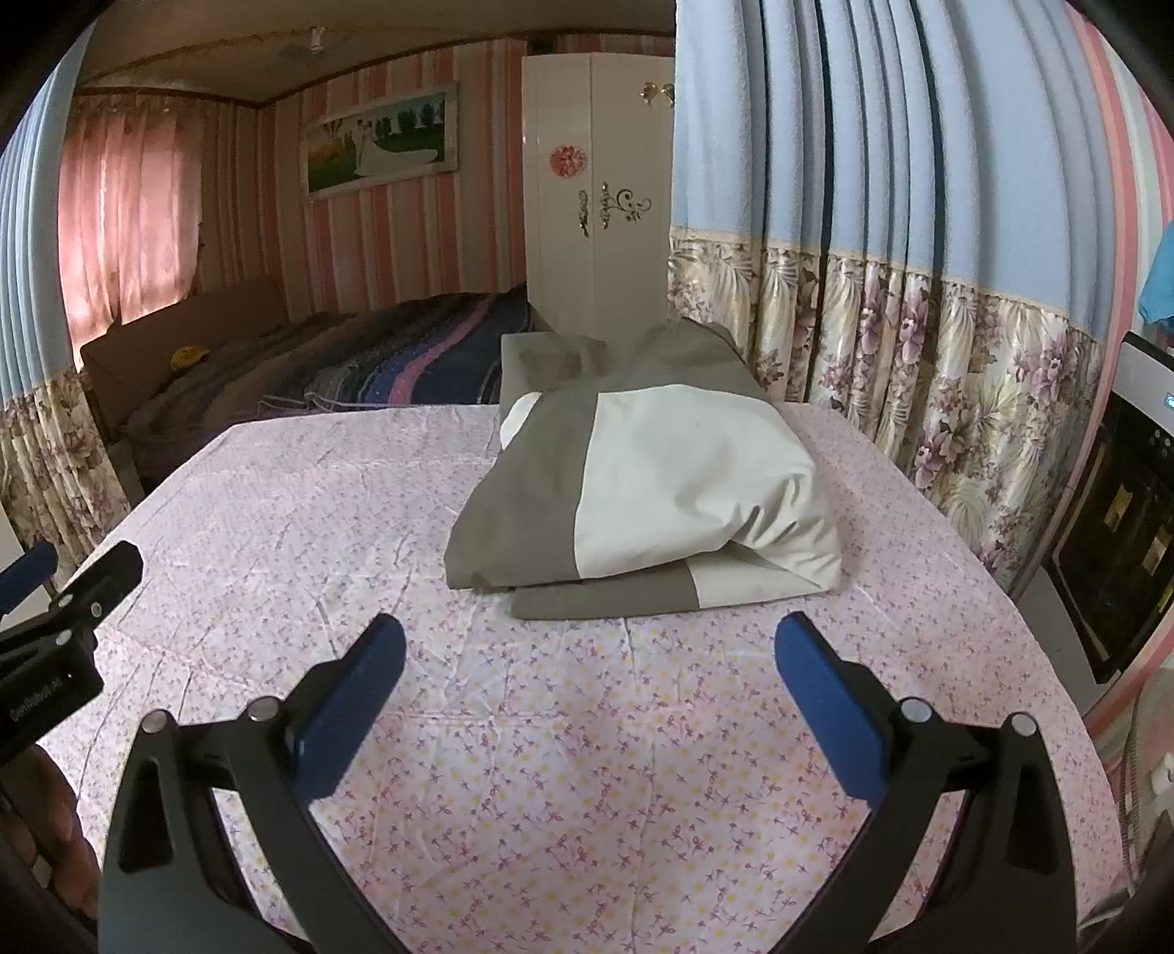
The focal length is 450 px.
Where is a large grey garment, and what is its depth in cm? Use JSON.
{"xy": [646, 481], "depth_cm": 28.2}
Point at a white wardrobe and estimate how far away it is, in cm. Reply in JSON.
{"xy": [596, 120], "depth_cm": 198.0}
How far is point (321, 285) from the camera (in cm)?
292.6
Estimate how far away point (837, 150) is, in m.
0.44
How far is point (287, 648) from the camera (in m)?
0.26
